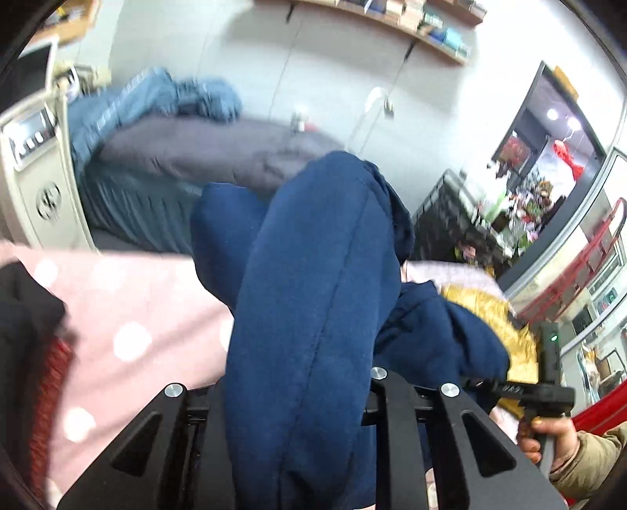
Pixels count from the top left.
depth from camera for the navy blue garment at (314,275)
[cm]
7.6 cm

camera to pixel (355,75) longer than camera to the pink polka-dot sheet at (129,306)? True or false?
True

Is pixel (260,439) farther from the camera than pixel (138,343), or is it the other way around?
Pixel (138,343)

